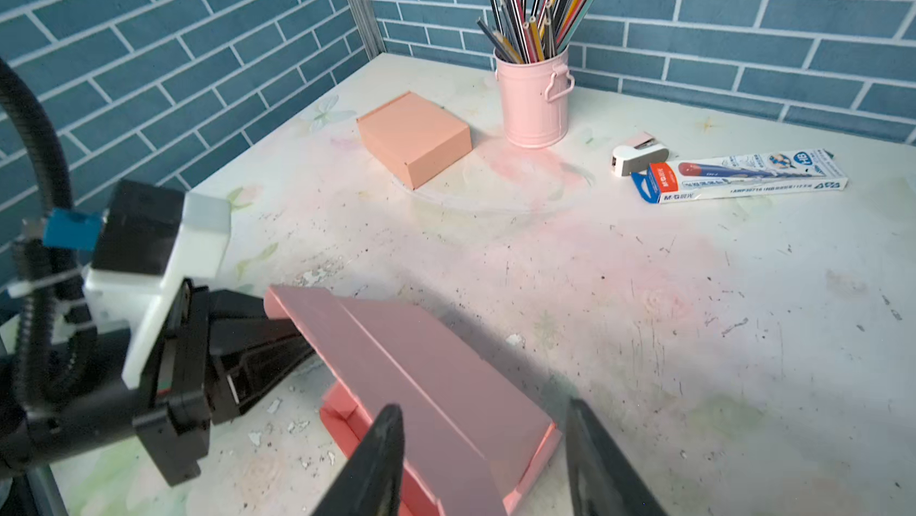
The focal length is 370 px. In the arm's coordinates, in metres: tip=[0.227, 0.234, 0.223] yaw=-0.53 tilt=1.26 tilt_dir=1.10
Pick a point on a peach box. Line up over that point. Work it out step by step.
Peach box: pixel (384, 372)
Where the gripper would land: below the picture
Gap right in the picture ≈ -0.061 m
Gap up in the picture ≈ 0.048 m
Picture right, in the arm's axes = (cos(yaw), sin(yaw)) = (cos(-0.53), sin(-0.53)) = (0.863, -0.506)
Picture up, in the arm's axes = (-sin(yaw), cos(yaw)) = (0.506, 0.863)
Move = gap right * picture right + gap up * picture up = -0.061 * (0.863, -0.506) + 0.048 * (0.506, 0.863) = (-0.028, 0.072) m
Target = tip + move = (0.227, 0.234) + (-0.028, 0.072) = (0.199, 0.306) m
Distance to move = sqrt((-0.028)^2 + 0.072^2) = 0.077 m
Lined up to begin with (within 0.02 m)? 0.077 >= 0.02, so no
